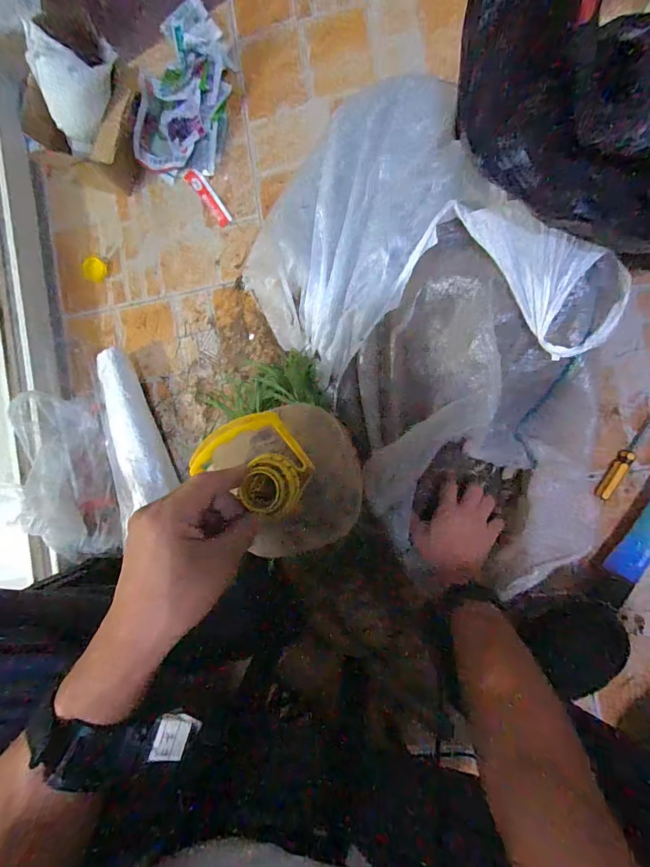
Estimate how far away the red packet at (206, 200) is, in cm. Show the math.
Endpoints: (188, 170), (228, 224)
Real size ≈ 11.7 cm
Apparent size = √((228 - 188)² + (224 - 170)²) = 67 px
Focal length ≈ 400 px
Distance = focal length · real size / apparent size = 400 · 11.7 / 67 = 69.9 cm
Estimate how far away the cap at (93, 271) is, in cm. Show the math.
Endpoints: (94, 256), (95, 283)
Real size ≈ 5.0 cm
Apparent size = √((95 - 94)² + (283 - 256)²) = 27 px
Distance = focal length · real size / apparent size = 400 · 5.0 / 27 = 74.1 cm
